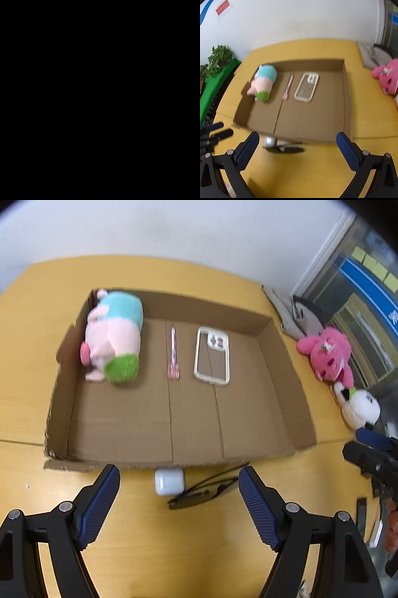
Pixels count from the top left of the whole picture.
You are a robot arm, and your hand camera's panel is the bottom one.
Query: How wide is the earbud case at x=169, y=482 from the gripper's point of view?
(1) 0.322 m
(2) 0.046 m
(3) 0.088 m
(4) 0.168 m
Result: 2
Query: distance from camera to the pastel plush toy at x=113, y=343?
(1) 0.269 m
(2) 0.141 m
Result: 1
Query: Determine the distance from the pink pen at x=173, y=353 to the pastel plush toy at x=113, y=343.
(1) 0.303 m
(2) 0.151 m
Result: 2
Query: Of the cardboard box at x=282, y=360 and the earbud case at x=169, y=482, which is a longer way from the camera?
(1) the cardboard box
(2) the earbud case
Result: 1
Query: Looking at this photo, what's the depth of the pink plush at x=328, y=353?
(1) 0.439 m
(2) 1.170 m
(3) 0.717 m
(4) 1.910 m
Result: 1
